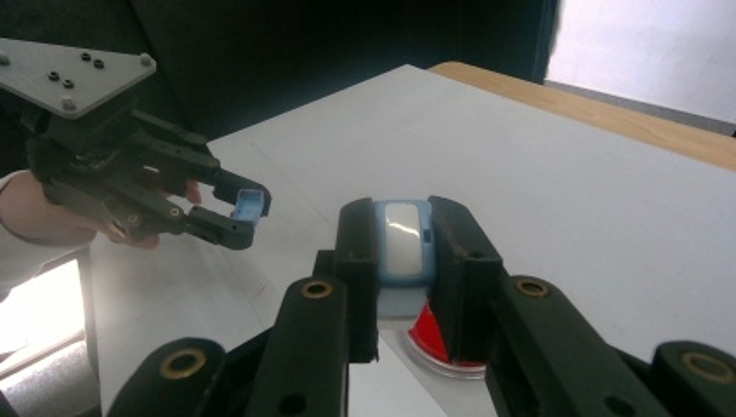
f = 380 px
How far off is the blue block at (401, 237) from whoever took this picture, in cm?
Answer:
I'd estimate 9.0 cm.
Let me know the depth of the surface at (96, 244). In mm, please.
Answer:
Around 369 mm.
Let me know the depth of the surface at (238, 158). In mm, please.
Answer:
The camera is 462 mm from the surface at (238, 158).
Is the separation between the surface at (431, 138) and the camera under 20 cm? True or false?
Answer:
False
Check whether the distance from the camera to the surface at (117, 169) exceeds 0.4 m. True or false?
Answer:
False
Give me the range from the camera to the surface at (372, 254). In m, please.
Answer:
Roughly 0.076 m from the viewpoint.
